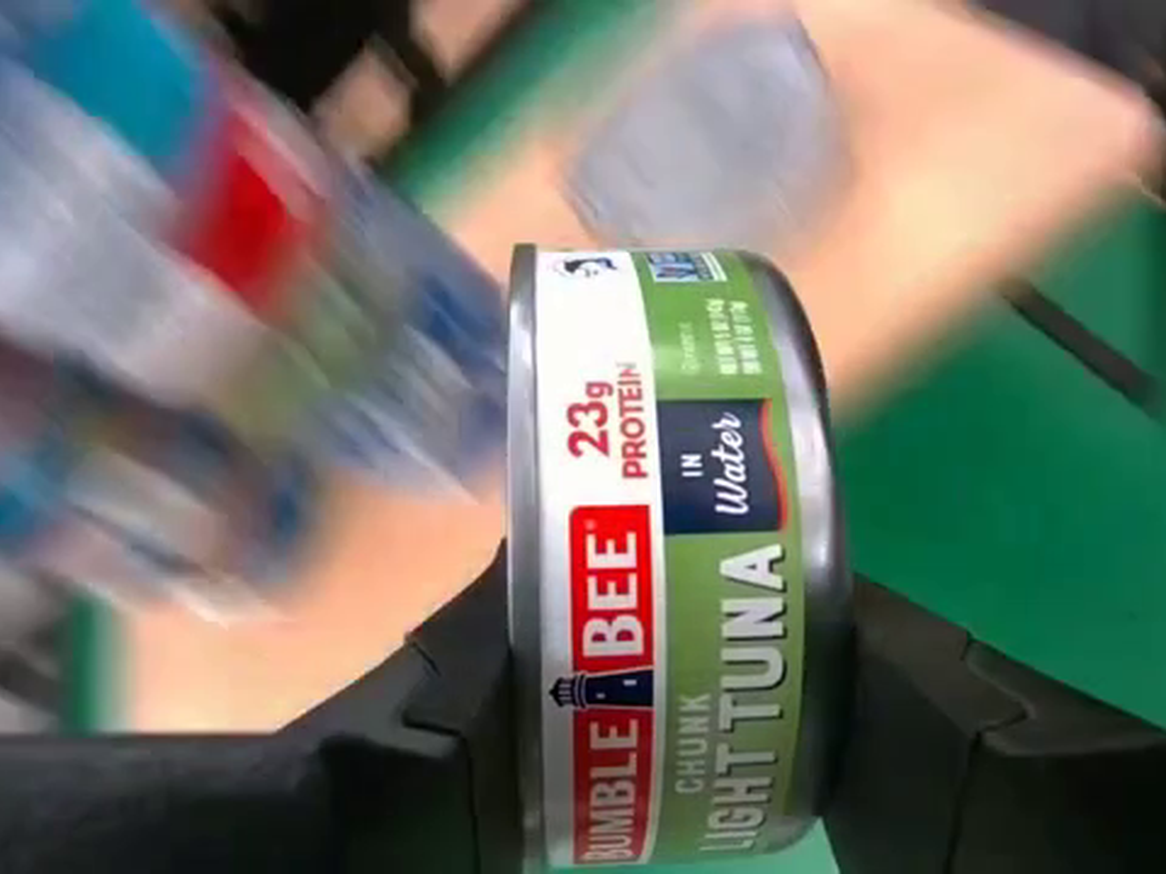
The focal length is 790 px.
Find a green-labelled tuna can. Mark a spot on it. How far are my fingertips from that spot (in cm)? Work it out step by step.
Where the fingertips would meet: at (659, 583), depth ≈ 11.0 cm
Green-labelled tuna can: at (681, 559), depth ≈ 7.6 cm
Forward = object depth − fingertip depth = 7.6 − 11.0 = -3.4 cm
Right of the fingertips ≈ -0.1 cm
Down from the fingertips ≈ -0.8 cm
Straight-line distance = √(forward² + right² + down²) = √((-3.4)² + (-0.1)² + (-0.8)²) = 3.5 cm
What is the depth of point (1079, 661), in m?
0.276
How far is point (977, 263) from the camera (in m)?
0.188
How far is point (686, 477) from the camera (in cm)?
7.8
